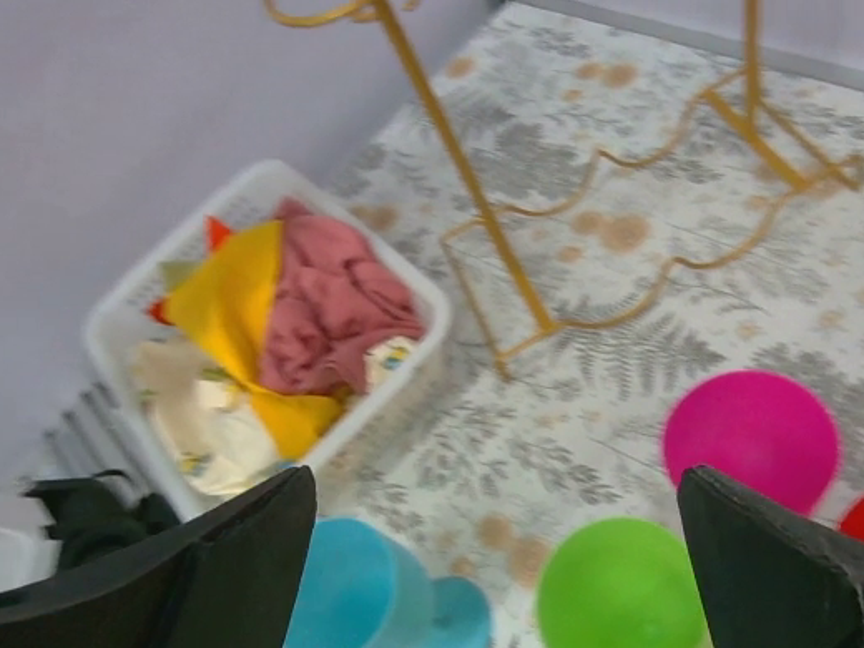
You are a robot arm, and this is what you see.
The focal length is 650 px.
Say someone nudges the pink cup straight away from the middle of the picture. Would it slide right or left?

Right.

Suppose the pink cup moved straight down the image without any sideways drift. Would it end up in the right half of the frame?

Yes.

